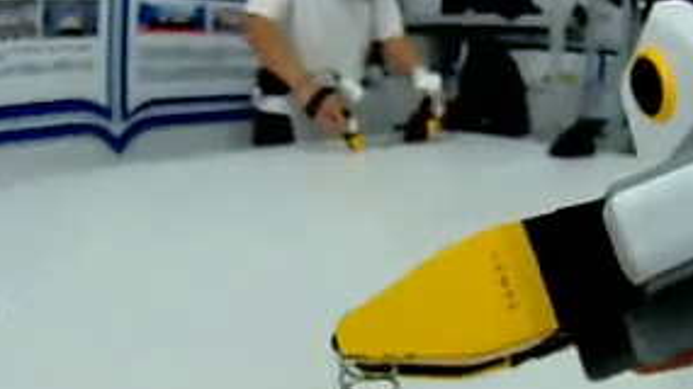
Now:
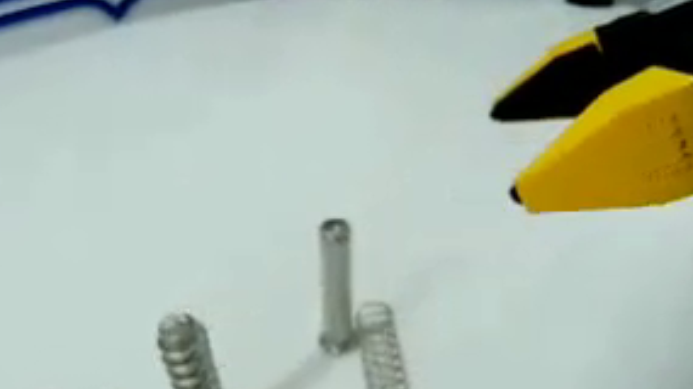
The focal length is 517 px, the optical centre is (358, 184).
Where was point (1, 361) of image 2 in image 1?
out of view
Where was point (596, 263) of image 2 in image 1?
out of view
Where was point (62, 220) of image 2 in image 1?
[97, 362]
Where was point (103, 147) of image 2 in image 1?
[127, 295]
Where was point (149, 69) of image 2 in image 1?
[161, 218]
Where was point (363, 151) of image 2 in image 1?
hidden
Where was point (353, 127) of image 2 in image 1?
[353, 293]
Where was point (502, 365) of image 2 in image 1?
out of view
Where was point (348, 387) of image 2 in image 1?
out of view
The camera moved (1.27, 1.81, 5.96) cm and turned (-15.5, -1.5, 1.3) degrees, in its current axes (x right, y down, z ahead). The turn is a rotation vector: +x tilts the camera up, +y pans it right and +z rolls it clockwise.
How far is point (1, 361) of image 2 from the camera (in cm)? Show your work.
Same point in image 1: out of view, so can't triangulate
Depth by eye ≈ 18.5 cm
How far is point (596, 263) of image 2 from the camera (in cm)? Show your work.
Same point in image 1: out of view, so can't triangulate
Depth by eye ≈ 25.3 cm
